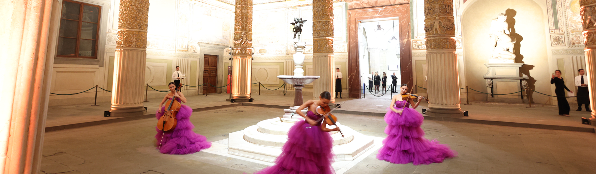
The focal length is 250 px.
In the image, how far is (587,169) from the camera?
3.12 m

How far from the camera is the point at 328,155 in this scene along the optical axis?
2442mm

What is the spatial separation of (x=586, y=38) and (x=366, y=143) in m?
5.92

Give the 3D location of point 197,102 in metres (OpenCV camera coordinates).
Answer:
(-4.20, 0.64, 10.40)

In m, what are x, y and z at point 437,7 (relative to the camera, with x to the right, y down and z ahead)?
(3.69, -2.11, 6.70)

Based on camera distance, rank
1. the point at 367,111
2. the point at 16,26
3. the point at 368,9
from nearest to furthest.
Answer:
the point at 16,26
the point at 367,111
the point at 368,9

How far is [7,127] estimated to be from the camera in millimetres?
924

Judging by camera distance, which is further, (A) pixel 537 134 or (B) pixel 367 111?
(B) pixel 367 111

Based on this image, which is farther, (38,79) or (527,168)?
(527,168)

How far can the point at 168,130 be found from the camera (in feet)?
12.6

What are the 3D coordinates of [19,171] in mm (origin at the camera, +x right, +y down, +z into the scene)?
(-1119, 340, 987)

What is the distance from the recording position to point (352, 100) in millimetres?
11504

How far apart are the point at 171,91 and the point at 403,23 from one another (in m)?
11.3

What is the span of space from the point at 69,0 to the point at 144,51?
17.8 ft

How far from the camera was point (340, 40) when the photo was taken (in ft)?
44.3

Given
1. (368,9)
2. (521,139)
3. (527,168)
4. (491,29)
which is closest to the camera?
(527,168)

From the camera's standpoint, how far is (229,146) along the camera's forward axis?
396 centimetres

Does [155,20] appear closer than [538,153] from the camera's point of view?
No

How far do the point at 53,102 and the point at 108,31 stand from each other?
11.1 feet

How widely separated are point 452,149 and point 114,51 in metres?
12.3

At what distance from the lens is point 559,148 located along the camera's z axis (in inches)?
159

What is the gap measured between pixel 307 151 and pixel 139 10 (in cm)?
655

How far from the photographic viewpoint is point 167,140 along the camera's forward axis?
3909mm
